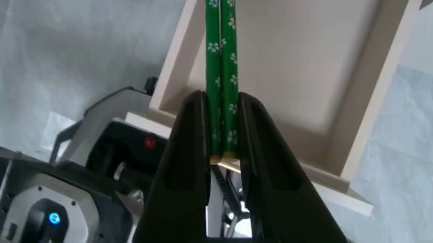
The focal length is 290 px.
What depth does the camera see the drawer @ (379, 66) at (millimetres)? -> Around 449 millimetres.
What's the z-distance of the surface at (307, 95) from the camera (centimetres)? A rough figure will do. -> Around 58 centimetres.
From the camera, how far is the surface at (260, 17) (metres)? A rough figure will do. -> Around 0.57 metres.
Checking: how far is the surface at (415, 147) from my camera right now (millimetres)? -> Around 876 millimetres.
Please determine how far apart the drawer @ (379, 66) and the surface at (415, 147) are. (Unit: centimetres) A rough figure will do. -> Around 56 centimetres.
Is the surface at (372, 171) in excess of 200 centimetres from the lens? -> No.
